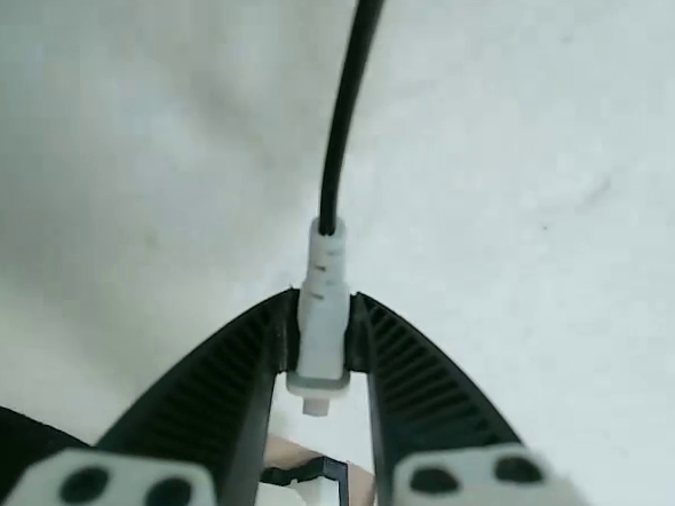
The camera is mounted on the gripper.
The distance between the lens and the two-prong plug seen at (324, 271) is twelve centimetres.
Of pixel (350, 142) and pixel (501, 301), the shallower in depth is pixel (350, 142).
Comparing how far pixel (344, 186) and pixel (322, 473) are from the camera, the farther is pixel (322, 473).
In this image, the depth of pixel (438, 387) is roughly ten centimetres.
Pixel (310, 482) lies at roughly twenty-four centimetres from the camera.
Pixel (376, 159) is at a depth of fourteen centimetres.
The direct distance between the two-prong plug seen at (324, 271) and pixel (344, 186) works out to three centimetres.
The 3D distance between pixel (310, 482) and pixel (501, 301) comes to thirteen centimetres.
